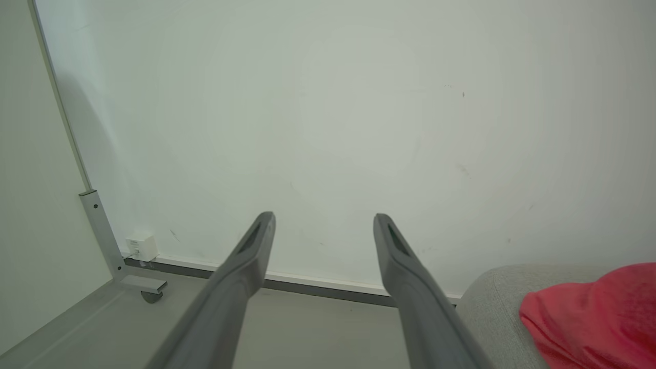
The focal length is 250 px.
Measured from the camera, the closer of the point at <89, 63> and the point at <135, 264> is the point at <89, 63>.
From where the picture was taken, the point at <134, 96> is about 704 mm away.
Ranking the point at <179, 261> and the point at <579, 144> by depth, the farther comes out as the point at <179, 261>.
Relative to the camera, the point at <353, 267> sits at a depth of 745 mm.
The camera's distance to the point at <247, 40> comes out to 568 mm.
